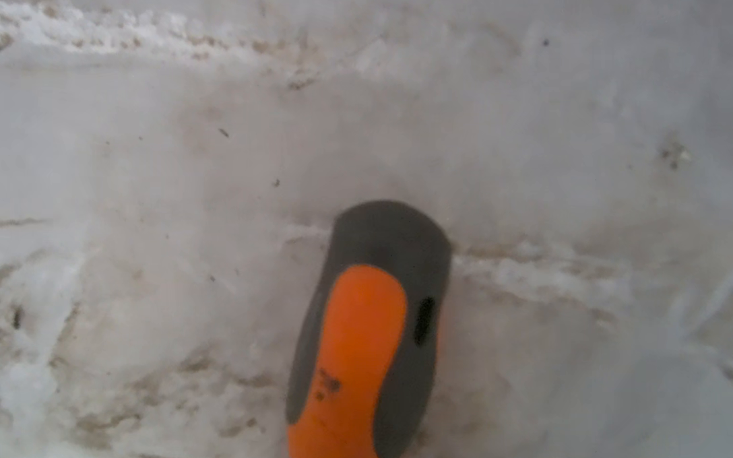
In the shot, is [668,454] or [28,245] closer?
[668,454]

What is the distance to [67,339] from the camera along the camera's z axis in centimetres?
10.7

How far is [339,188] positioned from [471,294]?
3.5cm

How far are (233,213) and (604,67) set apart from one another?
8.0cm

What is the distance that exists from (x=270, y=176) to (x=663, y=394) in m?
0.088

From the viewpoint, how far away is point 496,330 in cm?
9.3

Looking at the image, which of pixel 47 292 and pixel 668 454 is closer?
pixel 668 454

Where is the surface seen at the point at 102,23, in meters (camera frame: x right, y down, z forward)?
(-0.065, -0.046, 0.110)

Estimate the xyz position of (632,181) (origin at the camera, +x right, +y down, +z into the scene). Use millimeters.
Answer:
(50, -8, 92)

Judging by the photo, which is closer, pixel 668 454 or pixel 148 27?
pixel 668 454

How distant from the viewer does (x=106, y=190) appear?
0.107 m

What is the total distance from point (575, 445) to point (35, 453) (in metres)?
0.130

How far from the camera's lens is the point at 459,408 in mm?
93

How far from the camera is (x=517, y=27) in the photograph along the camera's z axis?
0.318 ft

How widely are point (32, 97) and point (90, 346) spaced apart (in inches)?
2.40

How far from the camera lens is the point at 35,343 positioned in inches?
4.24

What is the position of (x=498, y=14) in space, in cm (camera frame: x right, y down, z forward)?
(2.5, -3.9, 9.8)

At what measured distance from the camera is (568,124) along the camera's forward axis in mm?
94

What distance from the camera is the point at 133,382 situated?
0.103m

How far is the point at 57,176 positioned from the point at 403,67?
88mm

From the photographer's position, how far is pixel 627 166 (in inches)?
3.64
